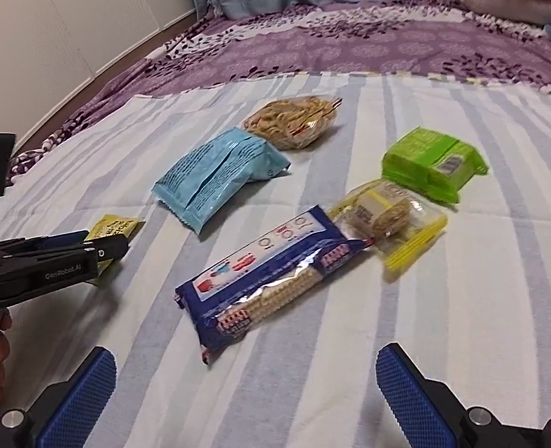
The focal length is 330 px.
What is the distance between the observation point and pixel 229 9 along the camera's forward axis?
1291 millimetres

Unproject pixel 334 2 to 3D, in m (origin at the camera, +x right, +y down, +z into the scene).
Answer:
(0.274, -0.954, 1.178)

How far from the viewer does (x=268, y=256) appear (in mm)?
196

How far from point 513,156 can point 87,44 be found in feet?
3.660

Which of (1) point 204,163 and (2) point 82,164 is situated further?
(2) point 82,164

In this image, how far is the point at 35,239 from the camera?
0.746 ft

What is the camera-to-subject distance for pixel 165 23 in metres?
1.154

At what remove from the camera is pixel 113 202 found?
0.329m

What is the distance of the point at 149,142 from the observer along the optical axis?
448 mm

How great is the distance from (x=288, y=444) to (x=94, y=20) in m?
1.201

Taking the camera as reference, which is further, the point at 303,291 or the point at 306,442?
the point at 303,291

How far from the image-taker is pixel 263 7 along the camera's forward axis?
123.6 cm

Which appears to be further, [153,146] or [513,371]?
[153,146]

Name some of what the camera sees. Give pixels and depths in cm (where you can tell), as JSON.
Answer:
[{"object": "green pack", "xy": [433, 158], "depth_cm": 22.2}, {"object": "packet", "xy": [114, 228]}, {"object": "small yellow-edged snack", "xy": [390, 217], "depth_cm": 19.4}, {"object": "dark blue biscuit pack", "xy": [266, 274], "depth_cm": 18.7}, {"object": "light blue bag", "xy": [218, 177], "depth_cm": 26.7}]

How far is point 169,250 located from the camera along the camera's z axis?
25.0cm

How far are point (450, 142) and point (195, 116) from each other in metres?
0.385

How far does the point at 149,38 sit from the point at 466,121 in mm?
1210

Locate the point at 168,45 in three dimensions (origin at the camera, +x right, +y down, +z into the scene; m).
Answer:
(-0.404, -0.721, 1.134)
